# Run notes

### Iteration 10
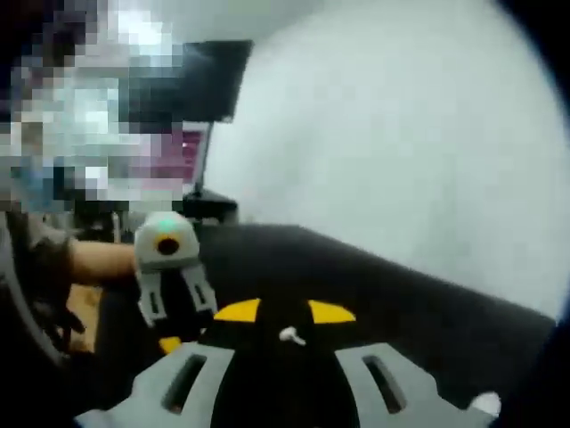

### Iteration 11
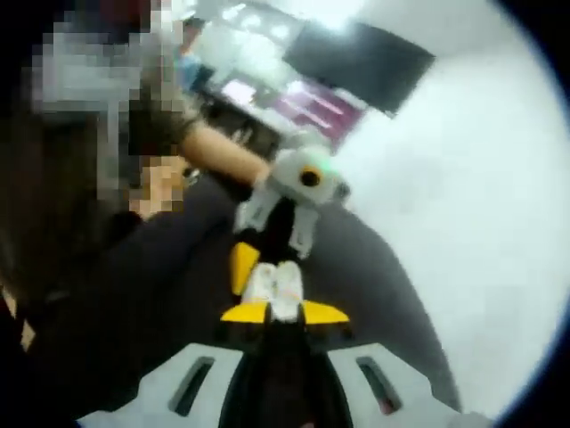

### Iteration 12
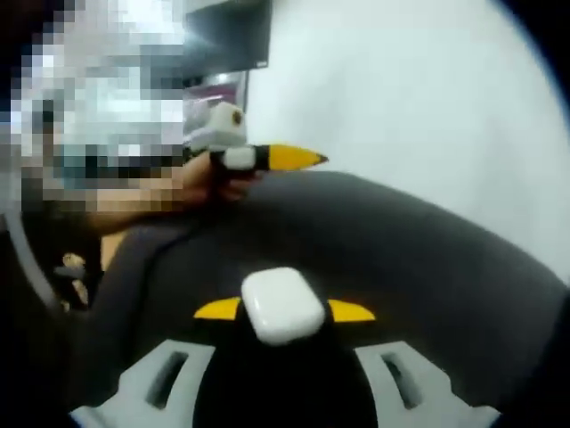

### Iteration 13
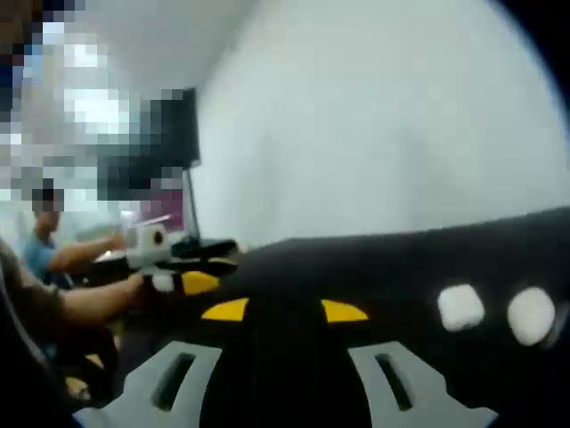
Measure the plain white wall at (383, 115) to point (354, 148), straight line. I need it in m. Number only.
0.154
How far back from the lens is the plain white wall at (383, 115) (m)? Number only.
0.467
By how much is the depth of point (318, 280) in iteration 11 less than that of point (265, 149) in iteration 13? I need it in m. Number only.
0.683
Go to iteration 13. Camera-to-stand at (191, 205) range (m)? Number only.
2.134
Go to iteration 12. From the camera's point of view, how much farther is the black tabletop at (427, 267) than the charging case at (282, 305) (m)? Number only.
0.065
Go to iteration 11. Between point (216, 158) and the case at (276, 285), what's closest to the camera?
case at (276, 285)
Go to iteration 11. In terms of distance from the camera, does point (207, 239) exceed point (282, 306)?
Yes
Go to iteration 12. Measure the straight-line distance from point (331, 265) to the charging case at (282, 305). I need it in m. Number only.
0.087
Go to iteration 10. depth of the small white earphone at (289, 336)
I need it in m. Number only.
0.188
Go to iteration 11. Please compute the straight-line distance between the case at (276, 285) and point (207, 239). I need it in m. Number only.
0.092
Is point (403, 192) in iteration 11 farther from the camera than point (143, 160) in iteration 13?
Yes
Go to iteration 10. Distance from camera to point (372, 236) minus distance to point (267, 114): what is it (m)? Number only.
-0.486
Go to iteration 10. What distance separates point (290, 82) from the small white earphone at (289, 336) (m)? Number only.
1.146
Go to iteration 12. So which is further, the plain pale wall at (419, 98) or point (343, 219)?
plain pale wall at (419, 98)
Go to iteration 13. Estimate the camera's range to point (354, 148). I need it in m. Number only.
0.575
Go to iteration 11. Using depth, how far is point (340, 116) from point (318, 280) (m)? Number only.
0.647
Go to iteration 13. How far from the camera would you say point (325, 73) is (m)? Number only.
0.572
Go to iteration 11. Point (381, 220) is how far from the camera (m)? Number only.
0.887
